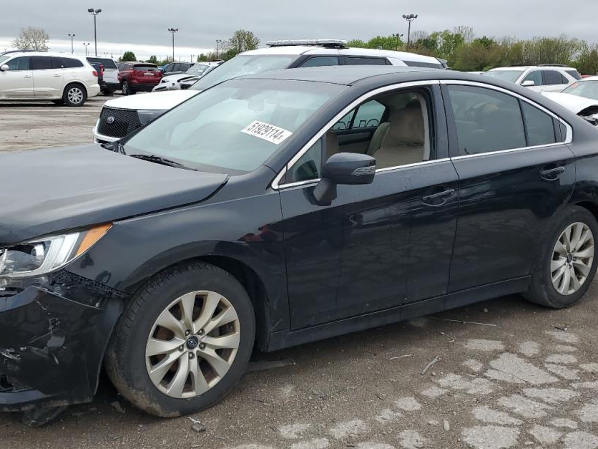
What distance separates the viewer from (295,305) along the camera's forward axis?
380 cm

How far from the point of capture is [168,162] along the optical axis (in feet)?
13.5

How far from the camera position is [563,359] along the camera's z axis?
177 inches

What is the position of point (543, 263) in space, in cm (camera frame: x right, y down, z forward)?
(164, 27, 505)

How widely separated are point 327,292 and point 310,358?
619mm

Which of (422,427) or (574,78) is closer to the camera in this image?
(422,427)

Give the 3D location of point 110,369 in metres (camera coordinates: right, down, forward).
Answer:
(-0.85, 0.66, 3.29)

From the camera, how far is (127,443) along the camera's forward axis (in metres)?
3.30

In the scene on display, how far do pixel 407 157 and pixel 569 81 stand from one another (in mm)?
17125

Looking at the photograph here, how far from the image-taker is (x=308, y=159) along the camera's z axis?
3.88 meters

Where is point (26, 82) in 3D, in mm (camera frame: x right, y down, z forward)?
(-8729, -4544, 23388)

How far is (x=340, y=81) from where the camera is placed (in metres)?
4.36

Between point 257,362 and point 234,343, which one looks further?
point 257,362

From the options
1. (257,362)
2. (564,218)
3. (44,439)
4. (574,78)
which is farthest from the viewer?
(574,78)

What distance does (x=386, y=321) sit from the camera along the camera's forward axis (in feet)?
14.0

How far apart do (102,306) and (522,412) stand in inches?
85.2

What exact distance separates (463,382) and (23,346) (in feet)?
7.75

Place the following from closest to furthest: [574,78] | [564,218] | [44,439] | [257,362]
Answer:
[44,439], [257,362], [564,218], [574,78]

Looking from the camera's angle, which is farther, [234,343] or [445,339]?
[445,339]

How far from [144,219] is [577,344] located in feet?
9.67

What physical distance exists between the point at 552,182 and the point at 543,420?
1.81m

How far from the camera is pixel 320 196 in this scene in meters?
3.80

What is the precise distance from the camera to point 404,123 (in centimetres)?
451
